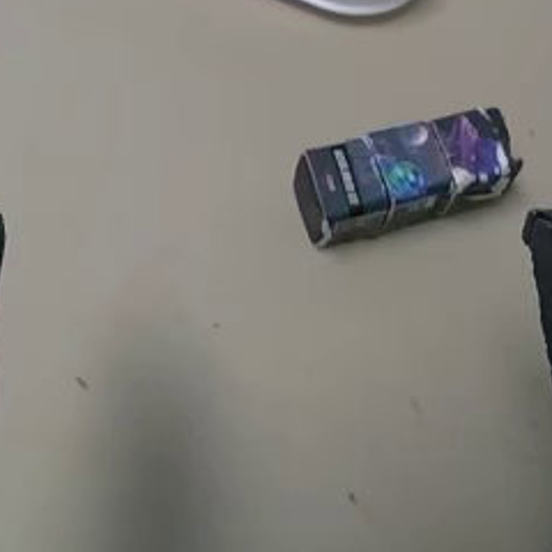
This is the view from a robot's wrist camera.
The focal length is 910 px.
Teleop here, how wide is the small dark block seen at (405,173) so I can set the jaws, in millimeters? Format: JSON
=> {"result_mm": 19}
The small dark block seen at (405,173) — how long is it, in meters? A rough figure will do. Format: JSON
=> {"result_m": 0.04}
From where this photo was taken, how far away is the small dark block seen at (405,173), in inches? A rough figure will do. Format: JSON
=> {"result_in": 7}
